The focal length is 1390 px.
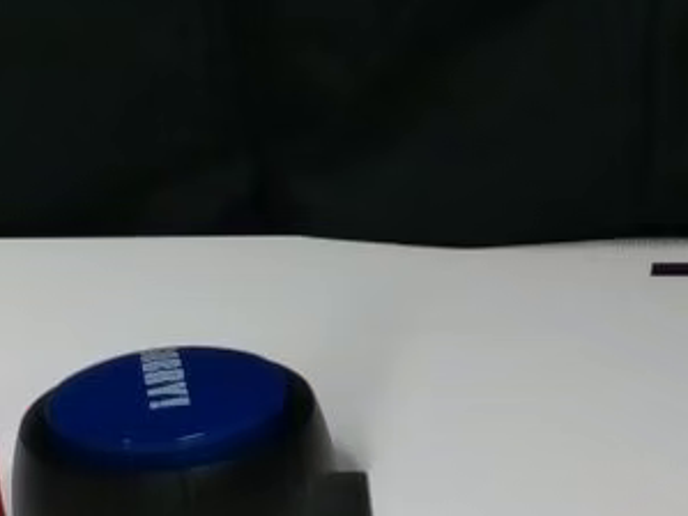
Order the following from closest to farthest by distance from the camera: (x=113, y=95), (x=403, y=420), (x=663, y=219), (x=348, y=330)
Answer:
(x=403, y=420), (x=348, y=330), (x=663, y=219), (x=113, y=95)

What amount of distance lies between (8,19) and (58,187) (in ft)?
0.262

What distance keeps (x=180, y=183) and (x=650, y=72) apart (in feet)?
0.708

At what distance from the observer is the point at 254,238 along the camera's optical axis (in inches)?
24.49

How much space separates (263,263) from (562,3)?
0.161 metres

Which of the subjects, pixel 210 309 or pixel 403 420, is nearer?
pixel 403 420

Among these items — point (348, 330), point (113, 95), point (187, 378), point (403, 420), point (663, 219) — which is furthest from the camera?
point (113, 95)

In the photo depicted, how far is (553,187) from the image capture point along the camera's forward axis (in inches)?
22.50

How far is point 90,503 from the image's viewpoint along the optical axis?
340 mm

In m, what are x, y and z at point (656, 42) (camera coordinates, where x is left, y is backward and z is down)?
(-0.120, -0.541, -0.082)

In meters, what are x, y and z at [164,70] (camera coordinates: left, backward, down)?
(0.079, -0.611, -0.082)

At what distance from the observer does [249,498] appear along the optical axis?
344mm

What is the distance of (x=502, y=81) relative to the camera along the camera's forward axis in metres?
0.560

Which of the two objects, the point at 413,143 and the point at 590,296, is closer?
the point at 590,296

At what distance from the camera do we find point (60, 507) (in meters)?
0.344

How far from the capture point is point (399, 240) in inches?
23.50

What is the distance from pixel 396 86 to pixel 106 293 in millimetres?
146

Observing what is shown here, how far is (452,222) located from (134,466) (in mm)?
274

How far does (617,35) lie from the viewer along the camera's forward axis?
543 millimetres

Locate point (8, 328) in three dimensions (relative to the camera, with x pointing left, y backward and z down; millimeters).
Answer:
(130, -534, 27)

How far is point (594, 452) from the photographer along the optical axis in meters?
0.400

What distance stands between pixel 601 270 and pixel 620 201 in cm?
3.6

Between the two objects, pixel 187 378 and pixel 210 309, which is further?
pixel 210 309
